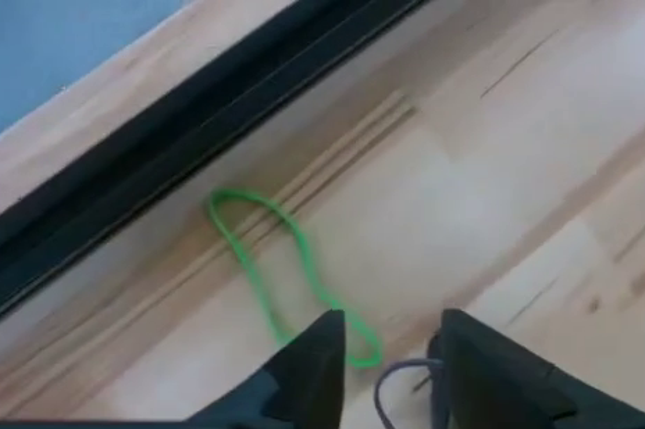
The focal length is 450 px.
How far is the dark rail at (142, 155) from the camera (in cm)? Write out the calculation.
Real size ≈ 2.3 cm
Endpoints: (121, 127), (167, 190)
Size in the image = √((167 - 121)² + (190 - 127)²) = 78 px
Distance from the camera = focal length · real size / size in the image = 450 · 2.3 / 78 = 13.3 cm
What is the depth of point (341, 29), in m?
0.14
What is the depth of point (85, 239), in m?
0.14
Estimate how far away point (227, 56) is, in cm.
13.1
